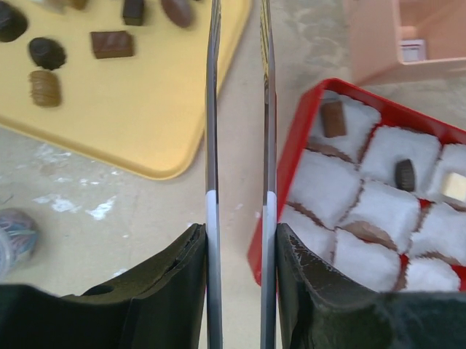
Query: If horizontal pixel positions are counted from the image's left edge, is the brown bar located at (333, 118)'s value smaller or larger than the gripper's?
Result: larger
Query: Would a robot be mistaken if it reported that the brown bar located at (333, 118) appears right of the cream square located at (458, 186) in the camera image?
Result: yes
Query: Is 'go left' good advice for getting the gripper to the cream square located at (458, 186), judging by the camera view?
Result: no
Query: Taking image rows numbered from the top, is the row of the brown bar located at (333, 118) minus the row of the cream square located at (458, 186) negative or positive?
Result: negative
